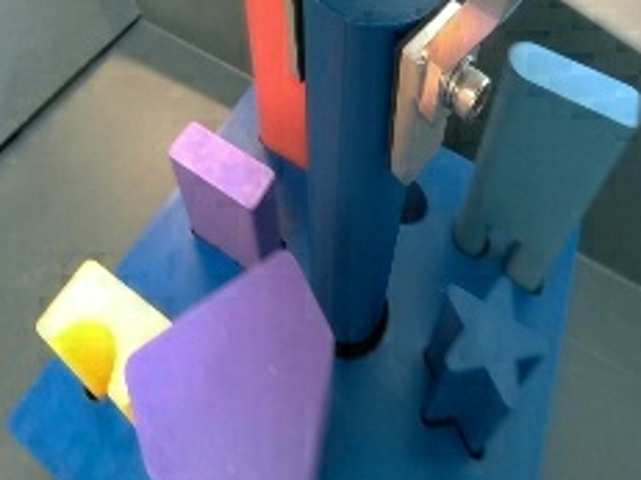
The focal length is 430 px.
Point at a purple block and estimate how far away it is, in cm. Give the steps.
Position in the image: (228, 403)
Endpoints: (131, 396), (328, 396)
Span in the image = 328 - 131 = 197 px
True span ≈ 5.1 cm
Depth = focal length * true span / span in the image = 430 * 5.1 / 197 = 11.1 cm
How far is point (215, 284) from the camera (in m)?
0.24
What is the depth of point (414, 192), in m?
0.28
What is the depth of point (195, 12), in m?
0.39
